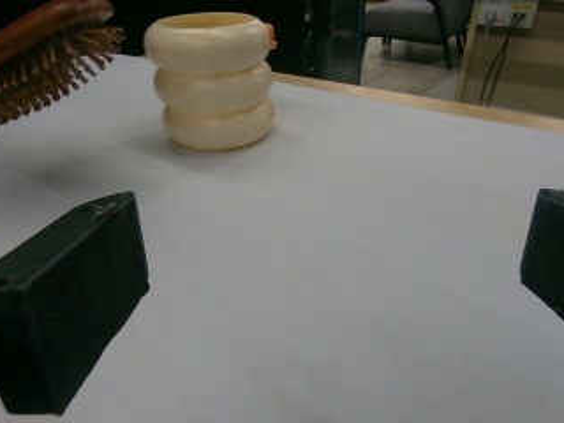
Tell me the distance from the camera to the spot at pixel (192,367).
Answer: about 6.6 inches
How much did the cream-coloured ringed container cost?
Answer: I can't tell its price from the photo.
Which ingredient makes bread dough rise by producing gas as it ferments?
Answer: Yeast.
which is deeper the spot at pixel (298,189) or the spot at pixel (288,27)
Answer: the spot at pixel (288,27)
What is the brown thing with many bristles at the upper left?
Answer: A hairbrush.
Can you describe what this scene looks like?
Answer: A white tabletop fills most of the view, with a brown bristled brush and a cream-coloured container made of stacked rings towards the back left. Two dark gripper fingers reach in from the sides. Behind the table there is part of a grey chair and a wall outlet with cables.
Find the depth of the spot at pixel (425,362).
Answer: about 6.4 inches
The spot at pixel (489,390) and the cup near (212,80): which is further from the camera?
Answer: the cup near (212,80)
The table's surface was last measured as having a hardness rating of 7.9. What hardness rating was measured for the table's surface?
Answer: The table's surface has a hardness rating of 7.9.
